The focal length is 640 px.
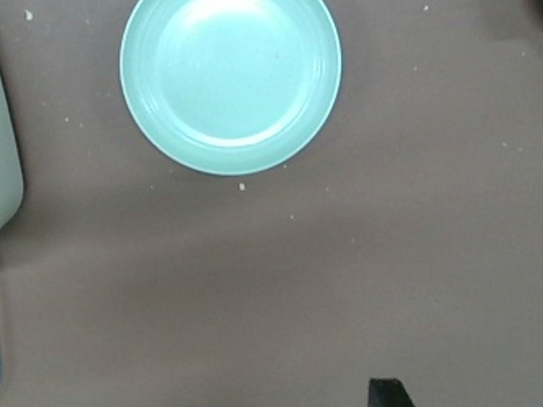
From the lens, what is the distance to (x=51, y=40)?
1.837 feet

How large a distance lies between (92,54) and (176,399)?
36.2 cm

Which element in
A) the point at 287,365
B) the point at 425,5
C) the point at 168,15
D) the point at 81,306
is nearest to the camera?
the point at 168,15

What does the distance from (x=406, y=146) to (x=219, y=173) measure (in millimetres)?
184

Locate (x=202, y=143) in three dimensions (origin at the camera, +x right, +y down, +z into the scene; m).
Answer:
(-0.065, -0.056, 0.591)

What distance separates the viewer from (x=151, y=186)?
0.608 m

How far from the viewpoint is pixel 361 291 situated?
662 millimetres

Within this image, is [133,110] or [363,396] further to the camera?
[363,396]

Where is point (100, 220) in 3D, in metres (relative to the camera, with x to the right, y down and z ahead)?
(-0.166, 0.017, 0.612)

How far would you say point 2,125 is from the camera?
53.5 cm

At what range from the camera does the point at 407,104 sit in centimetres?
61.4

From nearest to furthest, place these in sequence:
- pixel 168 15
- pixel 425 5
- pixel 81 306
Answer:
pixel 168 15 < pixel 425 5 < pixel 81 306

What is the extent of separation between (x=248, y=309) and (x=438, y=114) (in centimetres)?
26.9

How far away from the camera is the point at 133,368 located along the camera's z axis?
65.8 cm

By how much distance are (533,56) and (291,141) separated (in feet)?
0.811

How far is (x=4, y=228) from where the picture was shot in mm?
603

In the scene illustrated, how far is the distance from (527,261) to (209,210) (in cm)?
32.8

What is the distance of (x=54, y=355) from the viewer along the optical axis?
0.646 m

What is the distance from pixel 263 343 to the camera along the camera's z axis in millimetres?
666

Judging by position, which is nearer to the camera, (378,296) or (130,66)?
(130,66)

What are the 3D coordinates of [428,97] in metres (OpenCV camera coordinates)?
(0.150, -0.102, 0.614)

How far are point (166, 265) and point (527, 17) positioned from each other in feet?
1.376
